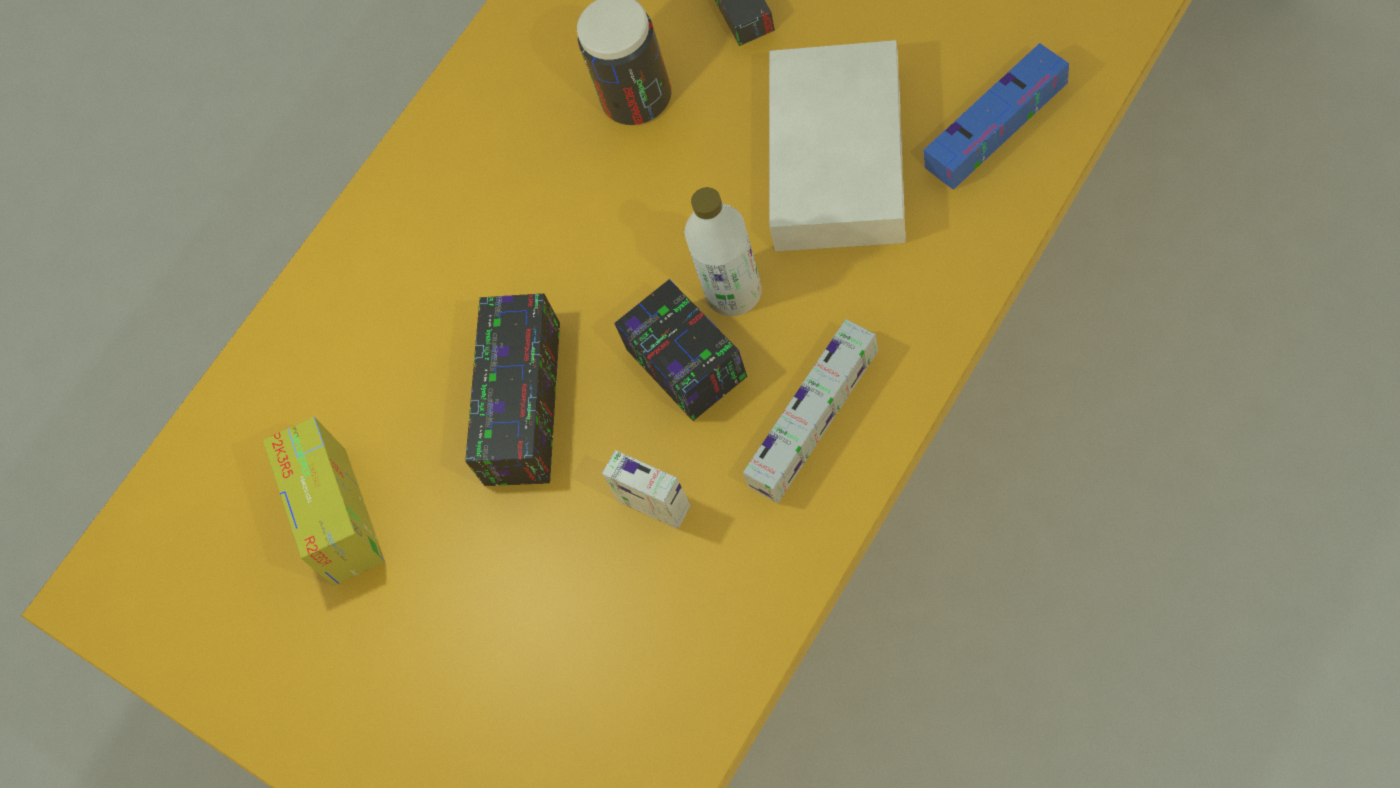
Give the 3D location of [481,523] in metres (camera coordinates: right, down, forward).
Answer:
(-0.234, 0.138, 1.695)

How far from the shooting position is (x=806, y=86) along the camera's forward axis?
1.793 m

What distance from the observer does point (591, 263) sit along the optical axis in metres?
1.807

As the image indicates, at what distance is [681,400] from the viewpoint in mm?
1669

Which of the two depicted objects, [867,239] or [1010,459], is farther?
[1010,459]

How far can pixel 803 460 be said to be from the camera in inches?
65.15

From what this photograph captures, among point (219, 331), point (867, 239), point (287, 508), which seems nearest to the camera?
point (287, 508)

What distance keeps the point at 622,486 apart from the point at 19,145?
1750 mm

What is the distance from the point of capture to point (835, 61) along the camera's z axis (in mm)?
1801

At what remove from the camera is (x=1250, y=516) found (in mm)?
2190

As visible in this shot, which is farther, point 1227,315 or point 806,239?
point 1227,315

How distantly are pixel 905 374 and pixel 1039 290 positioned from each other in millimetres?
768

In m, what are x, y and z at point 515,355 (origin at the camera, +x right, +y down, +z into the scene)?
(-0.197, -0.041, 1.691)

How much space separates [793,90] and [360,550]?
2.291ft

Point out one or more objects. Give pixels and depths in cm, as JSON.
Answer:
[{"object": "box", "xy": [646, 489], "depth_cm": 159.0}]

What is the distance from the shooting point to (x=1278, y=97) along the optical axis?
245.4 centimetres

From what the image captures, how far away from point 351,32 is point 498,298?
1.277 metres

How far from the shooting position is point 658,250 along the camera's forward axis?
1800mm
